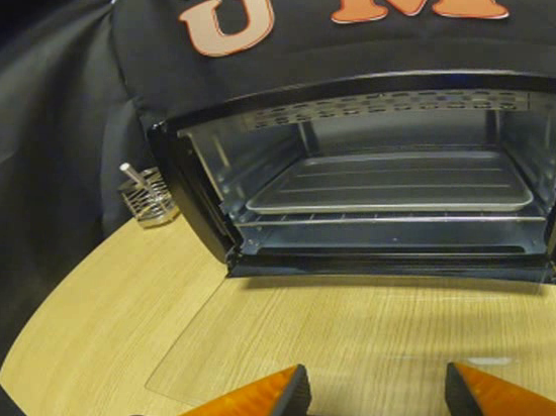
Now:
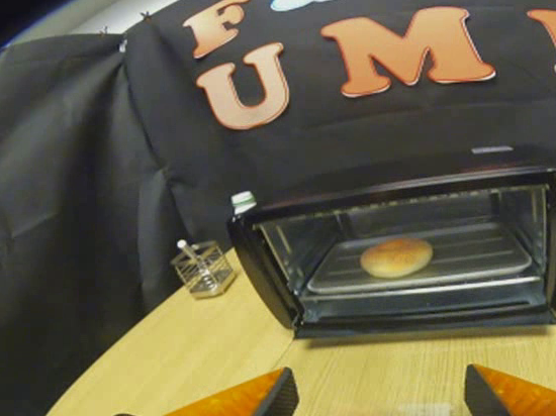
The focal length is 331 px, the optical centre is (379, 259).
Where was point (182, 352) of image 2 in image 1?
[120, 290]
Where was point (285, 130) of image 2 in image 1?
[266, 55]
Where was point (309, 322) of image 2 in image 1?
[248, 255]
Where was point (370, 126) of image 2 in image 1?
[356, 50]
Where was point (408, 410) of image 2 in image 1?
[355, 380]
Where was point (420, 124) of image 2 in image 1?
[412, 52]
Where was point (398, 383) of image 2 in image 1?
[346, 341]
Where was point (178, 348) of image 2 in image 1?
[117, 286]
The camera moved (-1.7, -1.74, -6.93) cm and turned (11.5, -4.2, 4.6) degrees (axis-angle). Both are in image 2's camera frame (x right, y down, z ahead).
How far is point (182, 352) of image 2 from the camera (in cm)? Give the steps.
Same point in image 1: (120, 290)
Lens distortion: too large to triangulate
Depth by eye ≈ 40.8 cm
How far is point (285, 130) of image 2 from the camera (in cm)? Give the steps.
Same point in image 1: (266, 55)
Lens distortion: too large to triangulate
Depth by eye ≈ 73.3 cm
